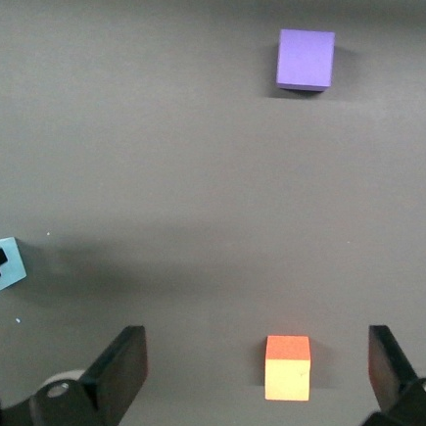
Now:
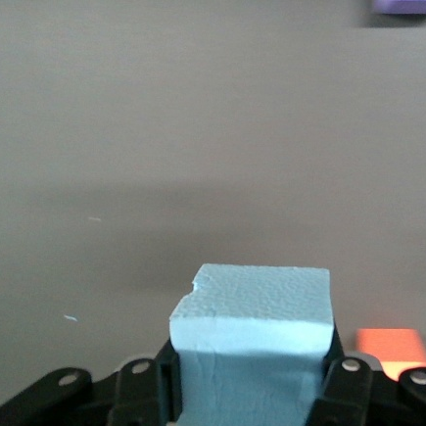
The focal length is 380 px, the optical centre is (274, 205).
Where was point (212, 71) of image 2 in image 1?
[152, 121]
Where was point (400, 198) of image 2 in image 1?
[296, 227]
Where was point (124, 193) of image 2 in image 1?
[77, 213]
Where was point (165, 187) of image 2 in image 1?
[110, 210]
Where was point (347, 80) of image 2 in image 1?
[255, 135]
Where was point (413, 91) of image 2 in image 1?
[305, 146]
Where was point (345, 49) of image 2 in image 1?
[254, 112]
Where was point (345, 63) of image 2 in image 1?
[253, 122]
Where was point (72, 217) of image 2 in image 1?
[31, 231]
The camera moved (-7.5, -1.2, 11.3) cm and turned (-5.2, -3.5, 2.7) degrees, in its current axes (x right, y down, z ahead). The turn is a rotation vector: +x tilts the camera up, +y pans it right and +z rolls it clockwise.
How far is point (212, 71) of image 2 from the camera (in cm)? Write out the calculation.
Same point in image 1: (152, 121)
Lens distortion: small
Without the rotation = (152, 121) rotated by (5.2, 3.5, -2.7) degrees = (170, 91)
Parallax in x = 170 - 212 = -42 px
Pixels from centre = 170 - 274 = -104 px
Depth = (focal length * move right - pixels from centre * move ahead) / parallax = (380 * (-7.5) - (-104) * 11.3) / (-42) = (-2850 - (-1175.2)) / (-42) = -1674.8 / (-42) = 39.9 cm
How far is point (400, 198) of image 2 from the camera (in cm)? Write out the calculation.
Same point in image 1: (296, 227)
Lens distortion: small
Without the rotation = (296, 227) rotated by (5.2, 3.5, -2.7) degrees = (320, 191)
Parallax in x = 320 - 400 = -80 px
Pixels from centre = 320 - 274 = 46 px
Depth = (focal length * move right - pixels from centre * move ahead) / parallax = (380 * (-7.5) - 46 * 11.3) / (-80) = (-2850 - 519.8) / (-80) = -3369.8 / (-80) = 42.1 cm
